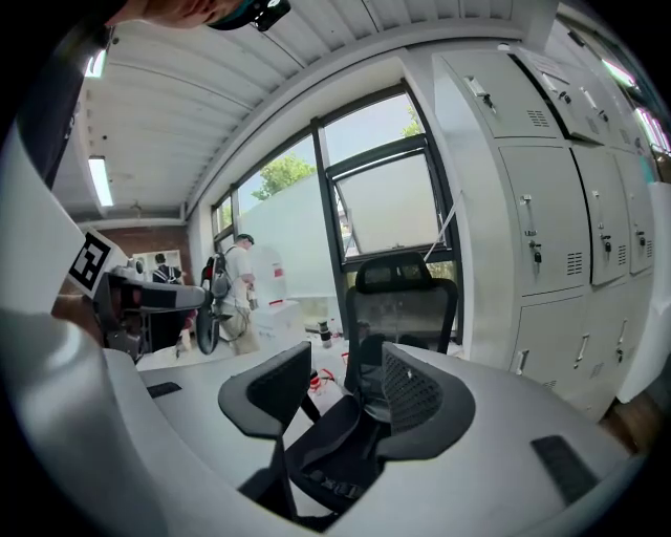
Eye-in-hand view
Out of the point at (370, 376) and the point at (263, 149), closest to the camera is the point at (370, 376).
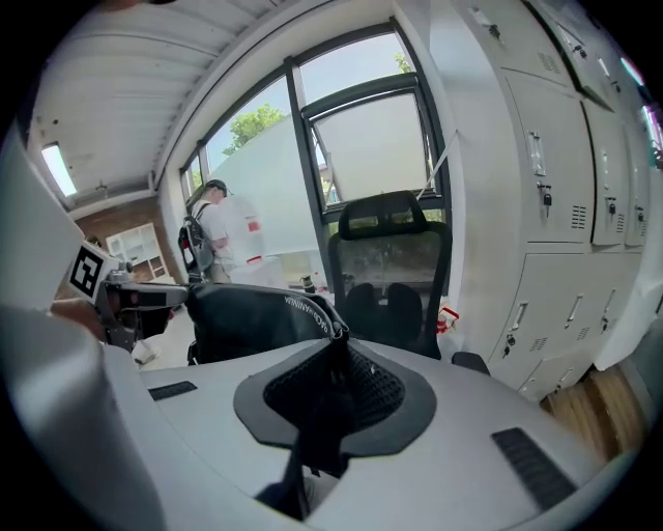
Out of the point at (267, 277) and the point at (318, 253), closest to the camera is the point at (267, 277).
